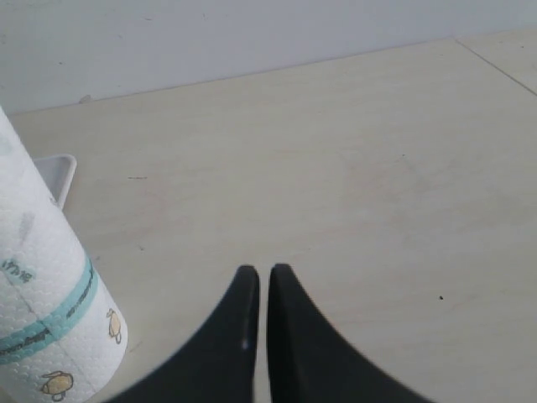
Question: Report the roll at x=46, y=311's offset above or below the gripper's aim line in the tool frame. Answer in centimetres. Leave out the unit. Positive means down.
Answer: 7.5

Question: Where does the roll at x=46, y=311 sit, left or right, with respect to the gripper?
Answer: left

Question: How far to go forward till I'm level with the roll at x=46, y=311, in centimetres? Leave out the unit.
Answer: 9.1

